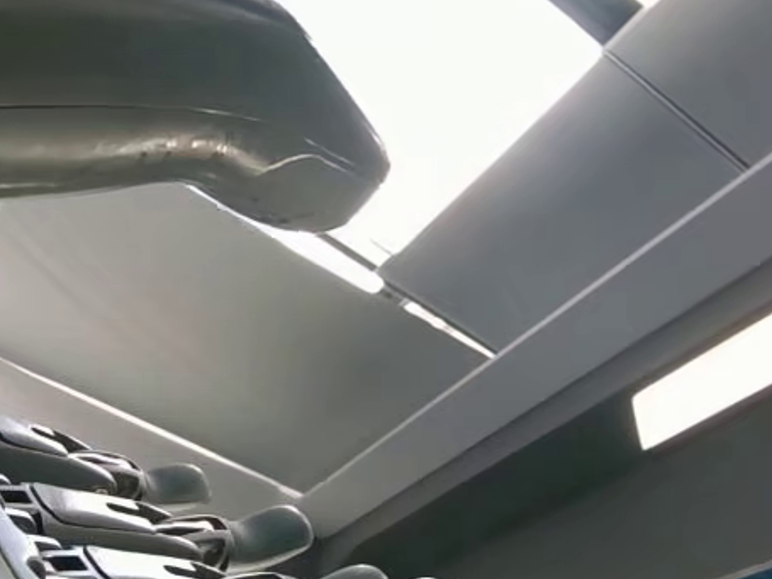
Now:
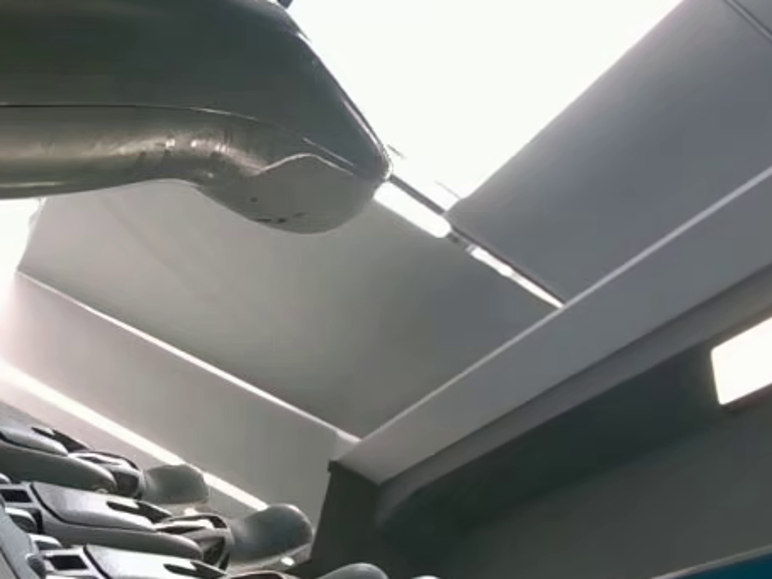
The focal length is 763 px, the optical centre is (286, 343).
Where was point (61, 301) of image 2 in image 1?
out of view
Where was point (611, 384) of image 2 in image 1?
[543, 432]
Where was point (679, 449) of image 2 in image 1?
[610, 492]
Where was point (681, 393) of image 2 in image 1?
[606, 439]
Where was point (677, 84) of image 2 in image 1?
[588, 146]
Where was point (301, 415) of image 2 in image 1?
[242, 471]
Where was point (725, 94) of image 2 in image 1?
[632, 155]
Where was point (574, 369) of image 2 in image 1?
[507, 418]
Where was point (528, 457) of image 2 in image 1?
[467, 506]
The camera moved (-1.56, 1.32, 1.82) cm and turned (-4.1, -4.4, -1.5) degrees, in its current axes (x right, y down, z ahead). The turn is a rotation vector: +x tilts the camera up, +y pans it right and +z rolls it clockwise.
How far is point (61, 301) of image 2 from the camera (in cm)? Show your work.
Same point in image 1: out of view, so can't triangulate
Depth by eye ≈ 461.2 cm
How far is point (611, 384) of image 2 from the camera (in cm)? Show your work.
Same point in image 1: (543, 432)
Lens distortion: small
Without the rotation = (543, 432) rotated by (4.1, 4.4, 1.5) degrees = (606, 386)
Parallax in x = 606 - 611 = -5 px, too small to triangulate
Depth by eye ≈ 330.0 cm
